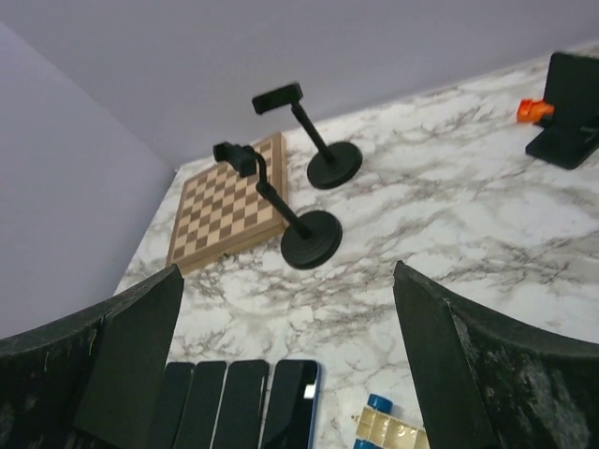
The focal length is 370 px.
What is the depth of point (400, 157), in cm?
63.4
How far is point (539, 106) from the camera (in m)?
0.527
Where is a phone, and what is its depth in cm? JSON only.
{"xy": [290, 423], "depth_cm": 45.6}
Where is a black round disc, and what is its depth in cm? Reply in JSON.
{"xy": [309, 253], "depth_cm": 59.4}
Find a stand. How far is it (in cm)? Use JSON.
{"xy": [335, 164], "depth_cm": 68.7}
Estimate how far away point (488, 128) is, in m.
0.572
